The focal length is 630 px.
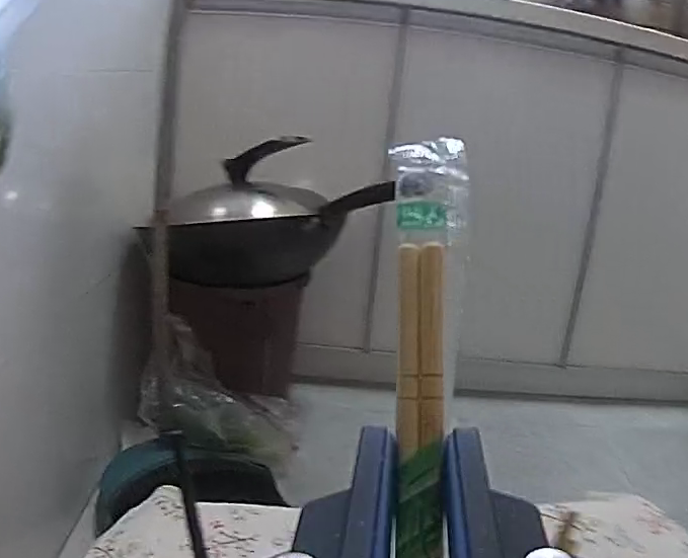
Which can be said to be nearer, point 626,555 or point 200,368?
point 626,555

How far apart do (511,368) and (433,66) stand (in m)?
0.611

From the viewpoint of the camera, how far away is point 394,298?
1176mm

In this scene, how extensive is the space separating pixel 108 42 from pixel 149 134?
0.233 meters

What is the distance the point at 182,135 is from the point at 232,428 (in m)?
0.550

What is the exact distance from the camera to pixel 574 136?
1062 mm

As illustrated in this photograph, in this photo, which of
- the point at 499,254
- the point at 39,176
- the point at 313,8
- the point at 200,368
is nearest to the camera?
the point at 39,176

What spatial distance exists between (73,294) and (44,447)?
0.658ft

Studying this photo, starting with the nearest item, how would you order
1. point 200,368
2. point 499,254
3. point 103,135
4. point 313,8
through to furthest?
point 103,135, point 200,368, point 313,8, point 499,254

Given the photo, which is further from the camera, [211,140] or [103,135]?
[211,140]

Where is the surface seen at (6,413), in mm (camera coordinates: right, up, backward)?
(-368, -141, -593)

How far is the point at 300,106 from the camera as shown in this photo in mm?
1067

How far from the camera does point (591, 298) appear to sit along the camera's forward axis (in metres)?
1.162

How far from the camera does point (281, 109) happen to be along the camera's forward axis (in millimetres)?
1069

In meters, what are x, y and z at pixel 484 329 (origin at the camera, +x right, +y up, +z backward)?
(0.273, -0.099, -1.192)

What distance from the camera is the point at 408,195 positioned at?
0.132 m

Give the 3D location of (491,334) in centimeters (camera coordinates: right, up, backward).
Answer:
(28.9, -10.9, -119.6)

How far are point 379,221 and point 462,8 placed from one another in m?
0.410

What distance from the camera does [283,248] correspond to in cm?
85.2

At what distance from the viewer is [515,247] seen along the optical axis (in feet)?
3.724

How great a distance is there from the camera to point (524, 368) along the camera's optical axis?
3.997 feet

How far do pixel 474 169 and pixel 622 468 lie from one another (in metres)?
0.610

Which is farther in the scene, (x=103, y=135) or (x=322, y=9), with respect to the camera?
(x=322, y=9)
